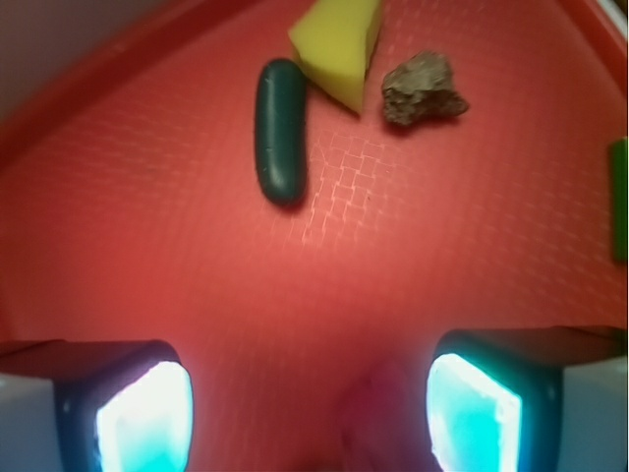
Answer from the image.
If this image were projected onto a thin screen and watched from behind the screen, would the plastic pickle appear to the right or left of the brown rock? Return JSON.

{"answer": "right"}

For someone behind the camera facing the same way, is the brown rock on their right-hand side? Return JSON.

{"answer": "yes"}

